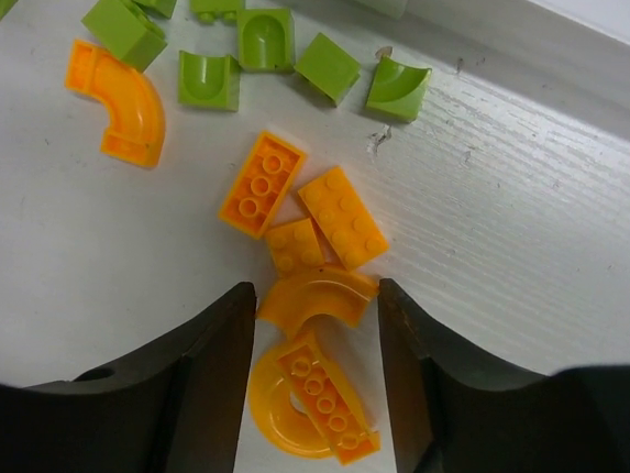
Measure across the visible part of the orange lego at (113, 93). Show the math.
Physical size ≈ 4.4 cm
Edges: (84, 41), (154, 166)
Size in the image = √((154 - 84)² + (166 - 41)²) = 143 px
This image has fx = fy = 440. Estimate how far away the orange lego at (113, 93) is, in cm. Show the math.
Depth = focal length × physical size / size in the image = 440 × 4.4 / 143 = 13.5 cm
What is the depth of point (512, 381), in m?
0.064
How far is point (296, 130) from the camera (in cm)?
14.5
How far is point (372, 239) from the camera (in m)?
0.141
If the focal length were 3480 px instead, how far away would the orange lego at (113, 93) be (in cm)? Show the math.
Depth = focal length × physical size / size in the image = 3480 × 4.4 / 143 = 107.1 cm
